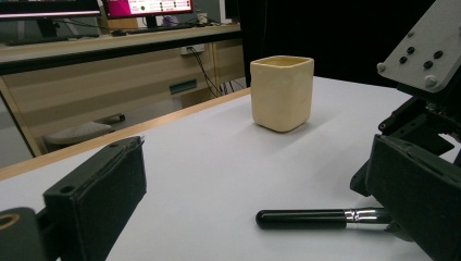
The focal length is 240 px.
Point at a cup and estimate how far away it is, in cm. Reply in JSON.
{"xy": [282, 73], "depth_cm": 34.4}
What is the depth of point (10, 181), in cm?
32.7
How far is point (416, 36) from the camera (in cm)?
16.7
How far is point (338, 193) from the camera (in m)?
0.258
